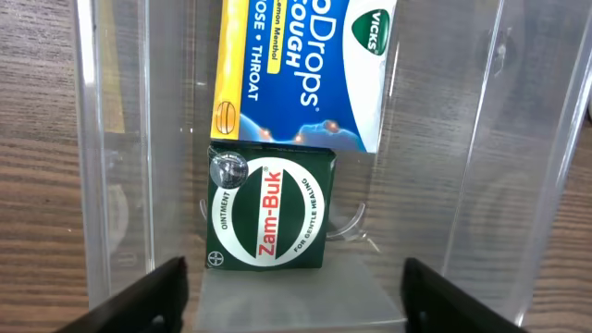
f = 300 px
How wide is the green Zam-Buk box located at (270, 185) where the fingers would close on it in millimeters? Something like 59mm.
How far does the container located at (445, 200) lie from the point of view of this shot in millimeters? Its depth is about 203mm.
Quick one: depth of the green Zam-Buk box located at (270, 185) in millimeters? About 143mm from the camera.
